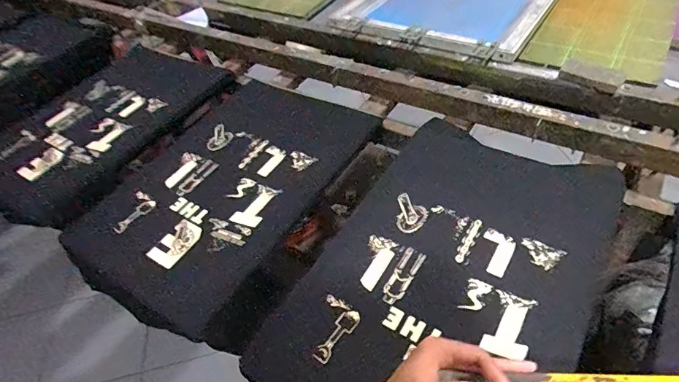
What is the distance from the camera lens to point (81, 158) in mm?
985

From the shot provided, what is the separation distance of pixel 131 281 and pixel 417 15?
3.682ft

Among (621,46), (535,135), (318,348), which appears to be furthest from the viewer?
(621,46)

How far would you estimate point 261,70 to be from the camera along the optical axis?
3.946 feet

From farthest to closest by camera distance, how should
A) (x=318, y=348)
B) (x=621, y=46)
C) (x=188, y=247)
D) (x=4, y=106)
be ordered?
(x=4, y=106)
(x=621, y=46)
(x=188, y=247)
(x=318, y=348)

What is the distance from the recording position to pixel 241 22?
1278mm

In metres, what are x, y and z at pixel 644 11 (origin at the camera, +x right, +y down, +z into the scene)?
(0.807, -0.477, 1.109)

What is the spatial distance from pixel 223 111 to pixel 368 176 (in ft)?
1.86

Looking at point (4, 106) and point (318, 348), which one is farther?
point (4, 106)

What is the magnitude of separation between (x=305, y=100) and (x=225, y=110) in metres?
0.28

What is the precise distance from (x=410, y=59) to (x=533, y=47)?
1.018 ft

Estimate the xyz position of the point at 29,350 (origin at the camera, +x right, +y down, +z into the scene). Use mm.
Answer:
(-1210, 623, 1635)

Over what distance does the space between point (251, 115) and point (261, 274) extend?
0.57m

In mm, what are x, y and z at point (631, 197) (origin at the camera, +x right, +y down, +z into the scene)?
(536, 11, 769)

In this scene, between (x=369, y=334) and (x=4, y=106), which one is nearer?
(x=369, y=334)

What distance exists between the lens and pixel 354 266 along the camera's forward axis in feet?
2.30

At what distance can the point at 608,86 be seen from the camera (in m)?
0.86

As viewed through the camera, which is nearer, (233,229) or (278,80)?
(233,229)

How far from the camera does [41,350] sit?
164.0 cm

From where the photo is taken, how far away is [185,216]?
0.82 metres

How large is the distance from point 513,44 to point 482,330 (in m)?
0.68

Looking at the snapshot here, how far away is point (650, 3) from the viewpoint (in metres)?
1.12

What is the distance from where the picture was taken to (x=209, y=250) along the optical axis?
0.76 m
